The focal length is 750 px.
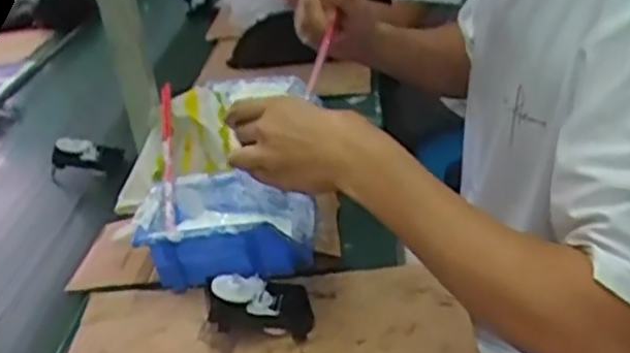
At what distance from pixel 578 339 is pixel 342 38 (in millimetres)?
531

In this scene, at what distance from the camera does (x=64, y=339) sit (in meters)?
0.793

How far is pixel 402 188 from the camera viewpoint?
1.931ft

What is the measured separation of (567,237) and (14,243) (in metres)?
0.918

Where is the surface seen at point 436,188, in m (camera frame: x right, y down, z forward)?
(0.096, 0.009, 0.589)

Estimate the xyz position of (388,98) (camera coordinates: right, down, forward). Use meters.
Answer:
(0.143, -0.151, 1.445)

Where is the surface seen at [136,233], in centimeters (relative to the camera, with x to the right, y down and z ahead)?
(-19.6, 6.3, 82.2)

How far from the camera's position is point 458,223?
1.845 feet

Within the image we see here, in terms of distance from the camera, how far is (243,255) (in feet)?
2.677

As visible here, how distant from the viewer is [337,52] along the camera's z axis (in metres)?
0.961

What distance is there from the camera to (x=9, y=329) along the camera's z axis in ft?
2.891

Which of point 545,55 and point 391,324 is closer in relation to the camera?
point 545,55

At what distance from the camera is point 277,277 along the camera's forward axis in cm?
82.7

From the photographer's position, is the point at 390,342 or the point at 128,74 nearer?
the point at 390,342

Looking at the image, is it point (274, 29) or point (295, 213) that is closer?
point (295, 213)

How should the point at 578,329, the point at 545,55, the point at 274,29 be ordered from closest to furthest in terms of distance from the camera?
the point at 578,329 < the point at 545,55 < the point at 274,29

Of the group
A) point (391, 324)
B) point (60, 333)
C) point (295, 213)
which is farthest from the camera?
point (295, 213)

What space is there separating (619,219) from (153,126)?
2.401 feet

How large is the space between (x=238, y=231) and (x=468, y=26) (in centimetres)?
50.6

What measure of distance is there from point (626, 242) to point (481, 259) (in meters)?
0.100

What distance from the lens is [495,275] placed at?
53.8 centimetres

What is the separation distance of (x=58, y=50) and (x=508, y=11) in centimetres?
179.1

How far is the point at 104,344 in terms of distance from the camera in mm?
764
